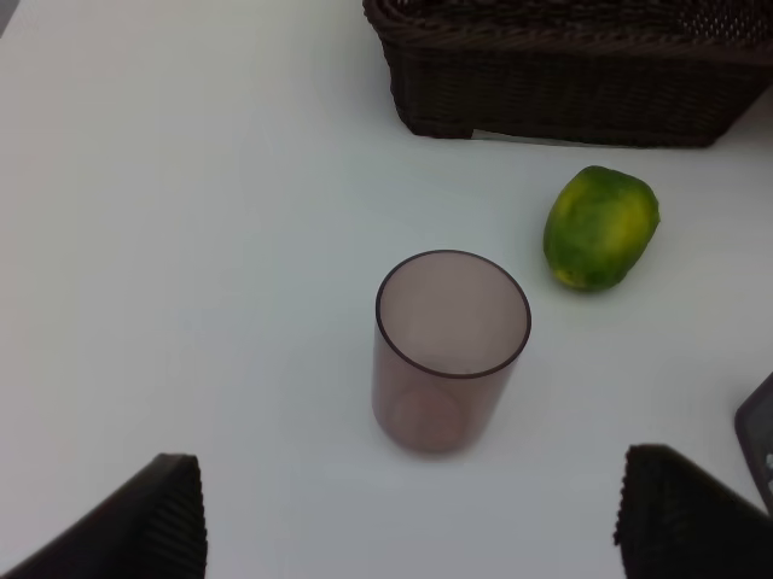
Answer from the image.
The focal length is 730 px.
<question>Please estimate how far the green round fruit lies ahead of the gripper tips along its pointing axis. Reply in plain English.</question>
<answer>The green round fruit is 306 mm ahead.</answer>
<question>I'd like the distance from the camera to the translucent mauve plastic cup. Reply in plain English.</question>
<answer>It's about 386 mm away.</answer>
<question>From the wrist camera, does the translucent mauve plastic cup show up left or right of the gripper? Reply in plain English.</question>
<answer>Right!</answer>
